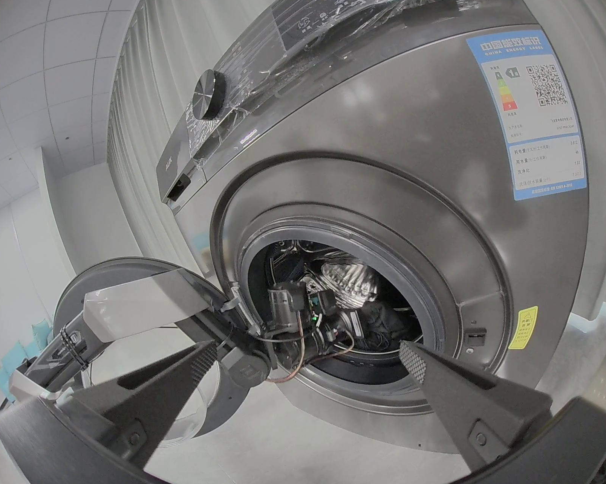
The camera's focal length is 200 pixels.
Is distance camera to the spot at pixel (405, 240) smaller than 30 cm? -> Yep.
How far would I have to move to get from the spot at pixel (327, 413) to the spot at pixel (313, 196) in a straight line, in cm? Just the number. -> 56.6
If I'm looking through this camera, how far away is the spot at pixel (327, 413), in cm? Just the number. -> 42.3
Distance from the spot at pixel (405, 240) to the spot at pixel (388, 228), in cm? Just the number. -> 1.8
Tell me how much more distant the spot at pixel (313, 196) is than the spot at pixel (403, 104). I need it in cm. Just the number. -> 8.2
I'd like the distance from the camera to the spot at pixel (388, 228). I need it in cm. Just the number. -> 16.3
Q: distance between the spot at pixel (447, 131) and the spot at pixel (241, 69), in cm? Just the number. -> 19.0
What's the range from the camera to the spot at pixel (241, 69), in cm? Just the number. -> 14.9
